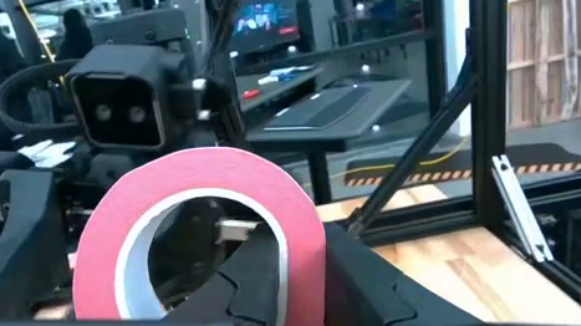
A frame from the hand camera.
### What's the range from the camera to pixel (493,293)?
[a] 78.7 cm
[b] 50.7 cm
[b]

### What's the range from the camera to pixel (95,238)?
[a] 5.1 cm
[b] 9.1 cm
[b]

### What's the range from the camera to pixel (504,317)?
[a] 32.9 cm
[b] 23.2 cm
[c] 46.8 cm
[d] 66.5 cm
[c]

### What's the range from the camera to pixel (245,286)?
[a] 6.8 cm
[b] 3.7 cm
[a]

